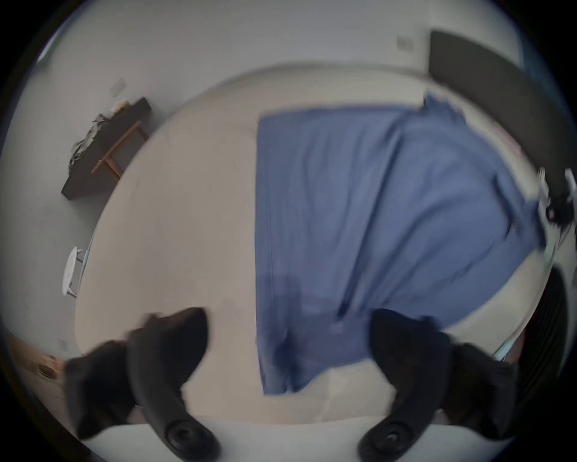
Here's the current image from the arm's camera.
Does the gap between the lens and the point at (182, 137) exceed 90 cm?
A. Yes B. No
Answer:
B
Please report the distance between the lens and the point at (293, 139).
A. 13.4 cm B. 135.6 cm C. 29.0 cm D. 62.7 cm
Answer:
C
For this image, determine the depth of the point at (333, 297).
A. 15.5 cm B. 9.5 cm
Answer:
A
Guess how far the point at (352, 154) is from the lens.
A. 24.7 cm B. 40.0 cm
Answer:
A
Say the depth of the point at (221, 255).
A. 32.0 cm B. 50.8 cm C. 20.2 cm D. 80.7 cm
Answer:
C
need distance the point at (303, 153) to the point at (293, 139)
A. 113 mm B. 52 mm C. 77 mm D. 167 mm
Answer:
B
